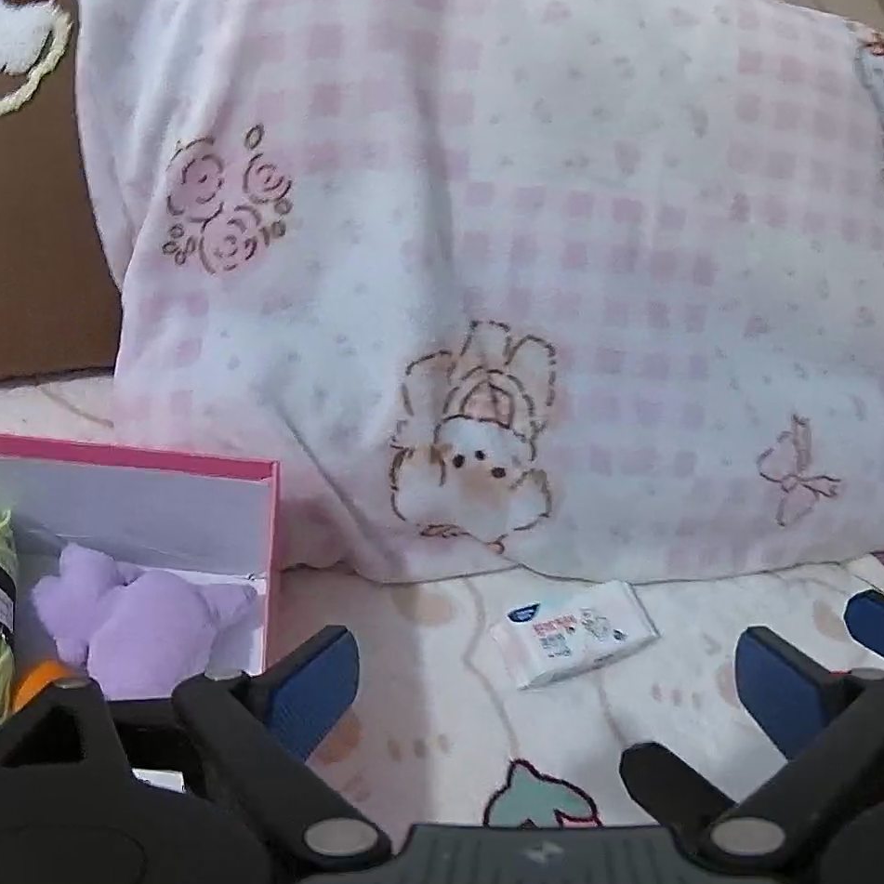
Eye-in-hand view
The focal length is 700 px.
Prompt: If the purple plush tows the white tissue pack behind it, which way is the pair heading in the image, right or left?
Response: Left

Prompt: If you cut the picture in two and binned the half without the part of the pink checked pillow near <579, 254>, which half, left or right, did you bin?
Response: Left

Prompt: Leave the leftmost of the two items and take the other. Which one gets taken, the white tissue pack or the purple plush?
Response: The white tissue pack

